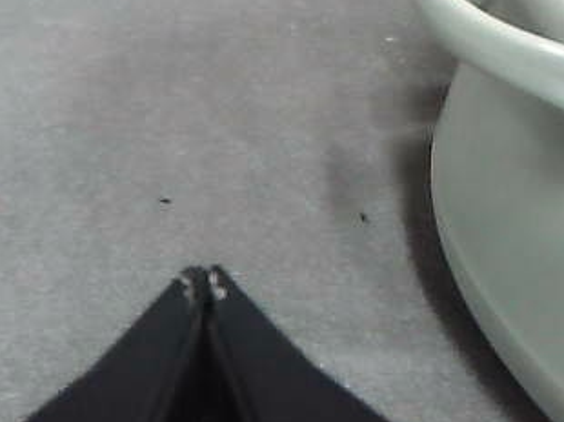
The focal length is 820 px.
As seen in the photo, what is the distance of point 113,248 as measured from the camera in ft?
0.931

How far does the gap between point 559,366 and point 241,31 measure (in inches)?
9.18

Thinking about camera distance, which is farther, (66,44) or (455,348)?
(66,44)

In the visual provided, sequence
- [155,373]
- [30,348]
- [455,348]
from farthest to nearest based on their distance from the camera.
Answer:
[455,348] > [30,348] > [155,373]

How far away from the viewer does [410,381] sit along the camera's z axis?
0.859 feet

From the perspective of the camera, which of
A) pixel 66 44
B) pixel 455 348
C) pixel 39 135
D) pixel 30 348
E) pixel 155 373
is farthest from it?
pixel 66 44

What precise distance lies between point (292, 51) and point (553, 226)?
0.204 metres

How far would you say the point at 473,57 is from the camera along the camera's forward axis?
7.15 inches

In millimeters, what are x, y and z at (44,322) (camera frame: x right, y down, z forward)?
(-74, 35, 257)

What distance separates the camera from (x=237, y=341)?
0.343ft

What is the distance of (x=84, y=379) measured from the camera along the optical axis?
9.4 cm

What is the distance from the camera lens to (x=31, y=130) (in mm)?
324

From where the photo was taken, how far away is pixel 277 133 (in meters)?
0.342

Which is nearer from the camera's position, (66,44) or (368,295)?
(368,295)

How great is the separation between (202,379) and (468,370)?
0.167 meters

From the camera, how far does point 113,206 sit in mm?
299

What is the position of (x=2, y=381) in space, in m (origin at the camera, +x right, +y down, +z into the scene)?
(-0.081, 0.049, 0.240)

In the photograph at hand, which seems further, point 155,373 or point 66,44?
point 66,44

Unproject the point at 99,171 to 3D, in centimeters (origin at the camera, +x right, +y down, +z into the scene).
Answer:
(-7.0, -1.5, 31.1)

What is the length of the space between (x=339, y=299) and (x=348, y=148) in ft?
0.267

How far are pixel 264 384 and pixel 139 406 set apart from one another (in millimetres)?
14

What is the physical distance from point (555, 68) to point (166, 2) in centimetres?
27.4

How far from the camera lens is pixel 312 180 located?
32.4cm
